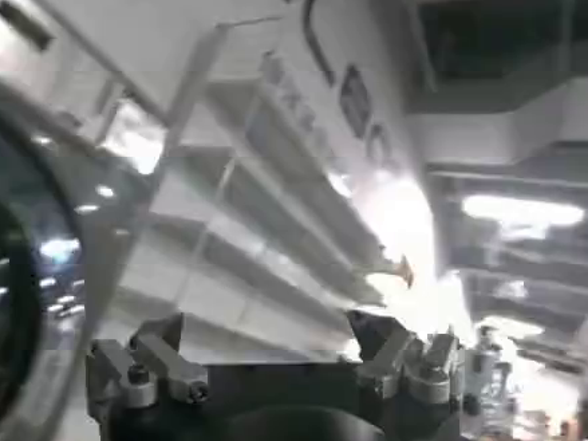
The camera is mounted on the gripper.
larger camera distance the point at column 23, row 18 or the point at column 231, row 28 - the point at column 231, row 28
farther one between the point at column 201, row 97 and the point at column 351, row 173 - the point at column 351, row 173
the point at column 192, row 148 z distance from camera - 205 cm
